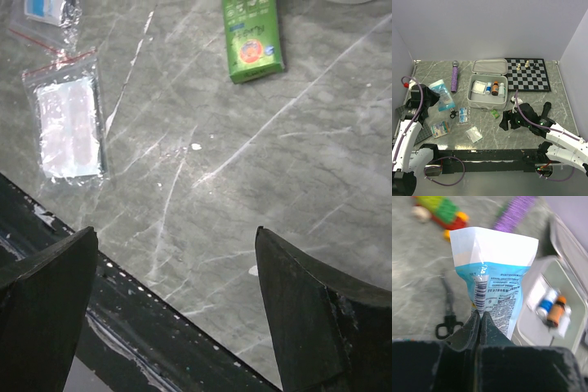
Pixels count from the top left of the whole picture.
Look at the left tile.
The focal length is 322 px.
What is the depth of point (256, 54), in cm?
21.0
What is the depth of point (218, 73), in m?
0.241
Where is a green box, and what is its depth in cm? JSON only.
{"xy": [251, 37], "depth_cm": 21.0}
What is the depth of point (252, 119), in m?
0.234
